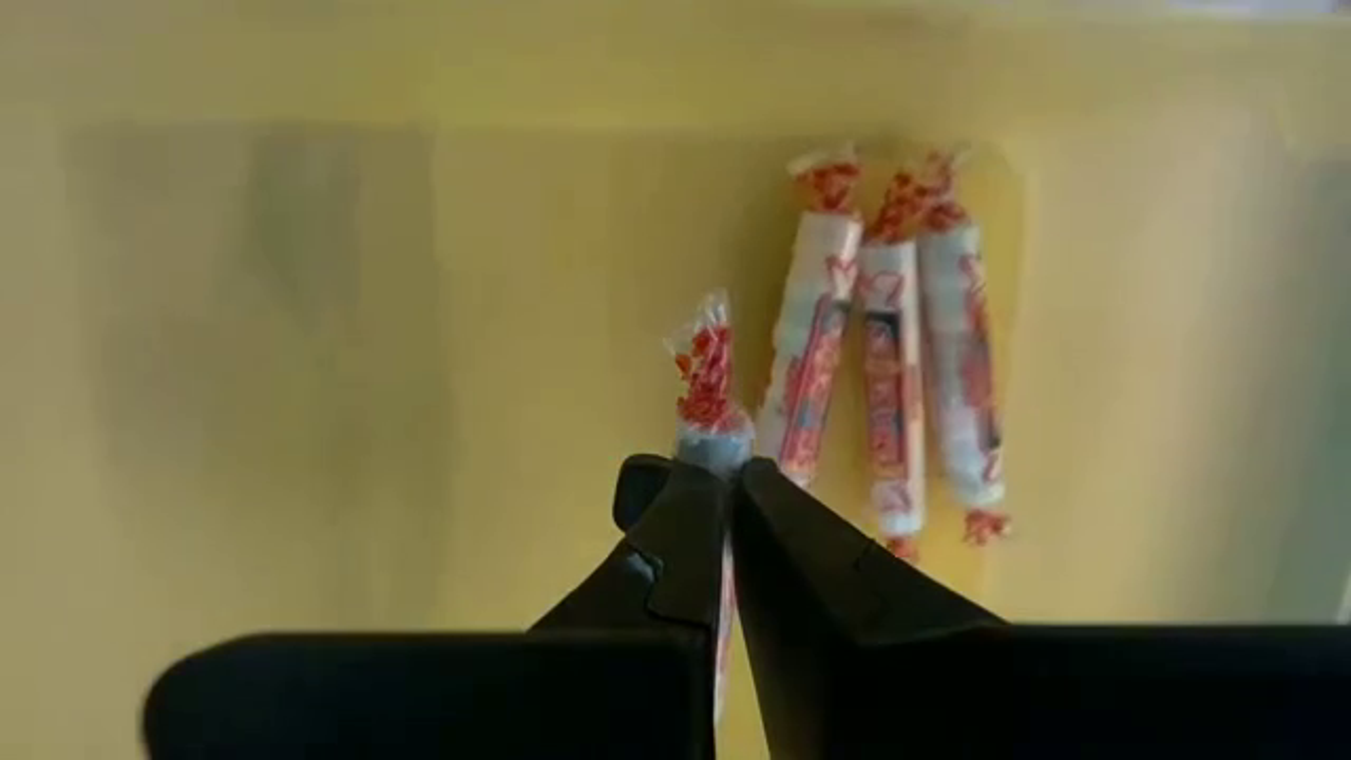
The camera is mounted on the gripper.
Measured end to end, the crinkly red packet seen at 950,233 is approximately 8.9cm.
